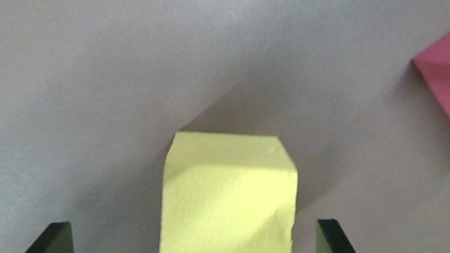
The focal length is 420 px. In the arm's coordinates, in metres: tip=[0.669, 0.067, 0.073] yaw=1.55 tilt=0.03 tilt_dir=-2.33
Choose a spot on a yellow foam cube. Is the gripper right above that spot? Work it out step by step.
Yellow foam cube: at (228, 211)
Going straight down, the gripper lands at: (197, 212)
Gap right in the image ≈ 0.013 m
Gap up in the image ≈ 0.000 m
Image right, in the arm's axes = (cos(yaw), sin(yaw)) = (cos(1.55), sin(1.55)) = (0.021, 1.000)
Image up, in the arm's axes = (-sin(yaw), cos(yaw)) = (-1.000, 0.021)
Move = gap right · image right + gap up · image up = 0.013 · (0.021, 1.000) + 0.000 · (-1.000, 0.021) = (0.000, 0.013) m
Goal = tip + move = (0.669, 0.067) + (0.000, 0.013) = (0.669, 0.080) m
Distance to move = √(0.000² + 0.013²) = 0.013 m
Lined up (within 0.02 m)? 0.013 < 0.02, so yes
